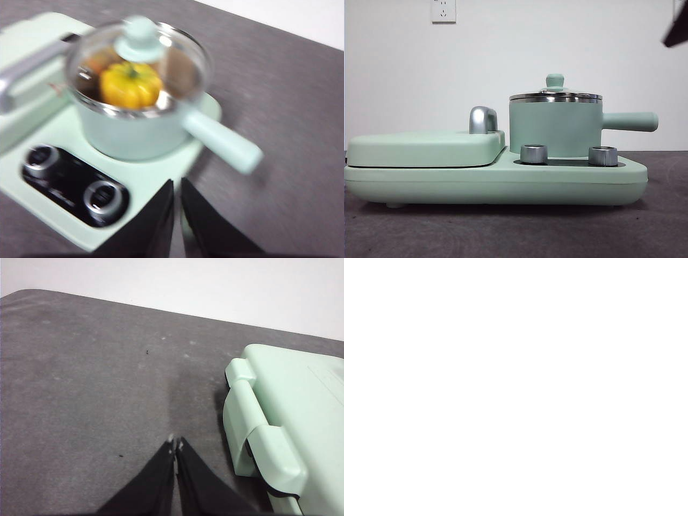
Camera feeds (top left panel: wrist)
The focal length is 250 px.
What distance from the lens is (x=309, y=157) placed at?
0.382 metres

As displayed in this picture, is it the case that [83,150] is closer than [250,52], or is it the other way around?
[83,150]

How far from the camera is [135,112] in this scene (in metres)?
0.224

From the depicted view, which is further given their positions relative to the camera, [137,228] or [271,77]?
[271,77]

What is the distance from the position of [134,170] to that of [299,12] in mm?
564

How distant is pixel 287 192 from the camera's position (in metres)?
0.342

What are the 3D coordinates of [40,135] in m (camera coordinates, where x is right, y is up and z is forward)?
(-0.160, -0.008, 0.305)

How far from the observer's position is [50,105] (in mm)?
311

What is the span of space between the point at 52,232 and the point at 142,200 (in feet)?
0.386

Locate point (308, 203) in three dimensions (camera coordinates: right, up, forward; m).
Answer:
(0.185, -0.102, 0.334)

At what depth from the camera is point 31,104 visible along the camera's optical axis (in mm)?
294

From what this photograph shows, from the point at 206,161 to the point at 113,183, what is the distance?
150 mm

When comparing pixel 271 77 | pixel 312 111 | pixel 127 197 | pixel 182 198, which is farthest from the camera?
pixel 271 77

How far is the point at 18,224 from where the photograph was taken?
0.291 m

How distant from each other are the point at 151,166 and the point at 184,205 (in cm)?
19.5

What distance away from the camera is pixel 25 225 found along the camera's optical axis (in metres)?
0.291

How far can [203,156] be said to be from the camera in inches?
14.60

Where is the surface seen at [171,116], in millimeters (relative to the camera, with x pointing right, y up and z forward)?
(0, 13, 239)

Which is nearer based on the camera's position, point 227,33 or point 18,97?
point 18,97

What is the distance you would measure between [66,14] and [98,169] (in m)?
0.483

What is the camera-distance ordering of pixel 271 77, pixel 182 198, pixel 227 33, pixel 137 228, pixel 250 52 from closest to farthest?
pixel 137 228, pixel 182 198, pixel 271 77, pixel 250 52, pixel 227 33

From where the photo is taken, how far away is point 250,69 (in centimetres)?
51.1

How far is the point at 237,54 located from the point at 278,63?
88 millimetres
